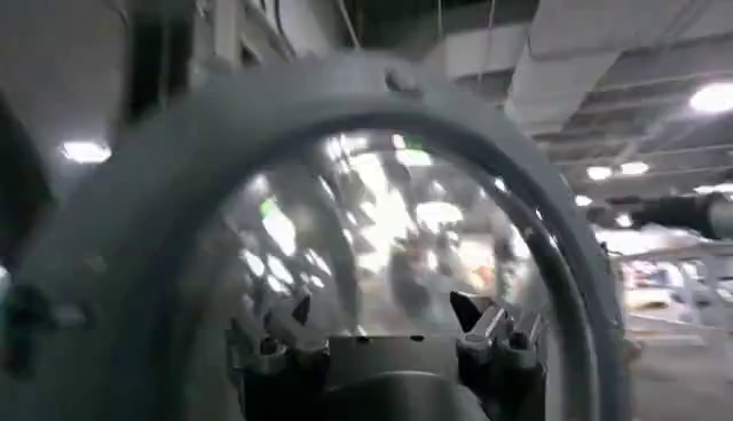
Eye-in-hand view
What's the 3D distance point (457, 71) to point (151, 21)? A rough figure will do. Answer in a sentence.
=> The estimated distance from point (151, 21) to point (457, 71) is 737cm.
distance point (148, 26) and point (100, 93)
A rough figure will do. Answer in a sentence.
=> The straight-line distance between point (148, 26) and point (100, 93) is 12cm.
Depth difference? point (151, 21) vs. point (100, 93). A rough figure will do. Answer in a sentence.
=> Seen from the camera, point (151, 21) lies further off than point (100, 93) by about 8cm.
Depth of point (148, 26) from the viewer? A rough figure will do. Answer in a sentence.
=> The camera sees point (148, 26) at a depth of 38cm.
how far away is point (457, 71) from the camera in this shot
A rough figure will do. Answer in a sentence.
=> Looking through the camera, point (457, 71) is about 705cm away.
